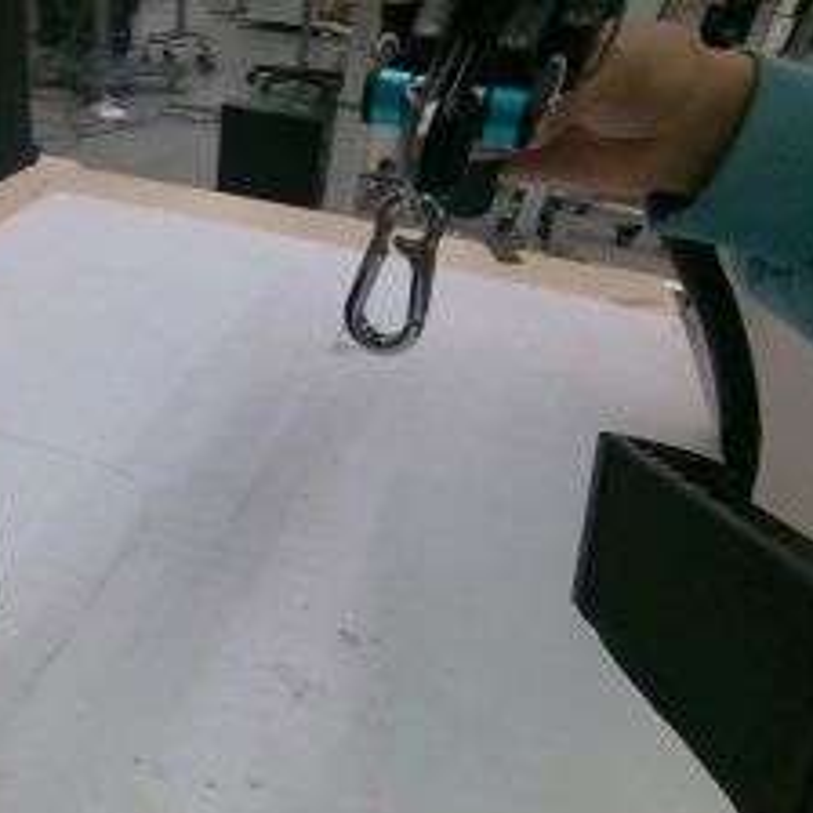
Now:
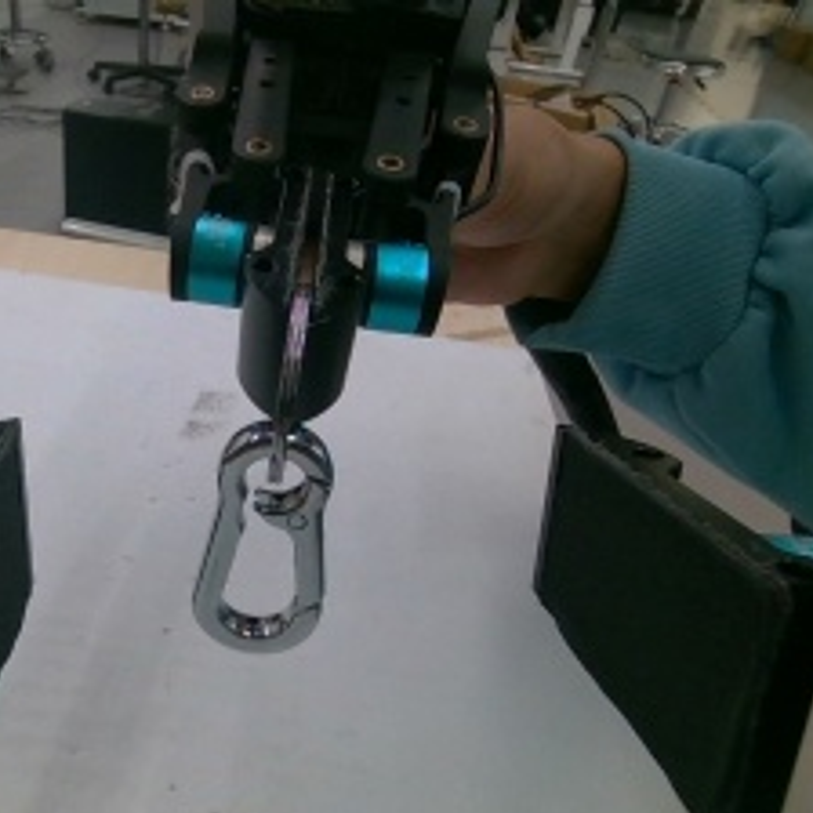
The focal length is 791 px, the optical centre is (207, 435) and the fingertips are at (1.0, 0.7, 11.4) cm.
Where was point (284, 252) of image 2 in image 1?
[432, 83]
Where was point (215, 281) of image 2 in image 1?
[388, 109]
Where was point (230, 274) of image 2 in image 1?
[398, 104]
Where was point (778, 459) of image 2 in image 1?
out of view
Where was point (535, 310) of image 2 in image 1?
[663, 201]
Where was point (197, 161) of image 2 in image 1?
[388, 40]
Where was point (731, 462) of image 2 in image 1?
out of view
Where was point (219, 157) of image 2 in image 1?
[403, 36]
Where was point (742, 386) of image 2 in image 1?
out of view
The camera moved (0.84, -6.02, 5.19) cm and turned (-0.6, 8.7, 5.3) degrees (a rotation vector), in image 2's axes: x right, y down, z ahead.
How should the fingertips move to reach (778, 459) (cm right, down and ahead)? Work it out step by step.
Same point in image 1: out of view, so can't triangulate
Estimated depth: about 25.9 cm
Right of the camera: about 18.9 cm
Down from the camera: about 0.8 cm
Offset = (right, down, depth) - fingertips = (18.9, 0.8, 25.9) - (1.0, 0.7, 11.4) = (17.9, 0.1, 14.5) cm
Is that point where the fingertips would close? no
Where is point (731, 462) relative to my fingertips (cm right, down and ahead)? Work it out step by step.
Same point in image 1: out of view, so can't triangulate
Estimated depth: about 26.6 cm
Right of the camera: about 17.8 cm
Down from the camera: about 0.9 cm
Offset = (right, down, depth) - fingertips = (17.8, 0.9, 26.6) - (1.0, 0.7, 11.4) = (16.8, 0.2, 15.2) cm
Is that point where the fingertips would close? no
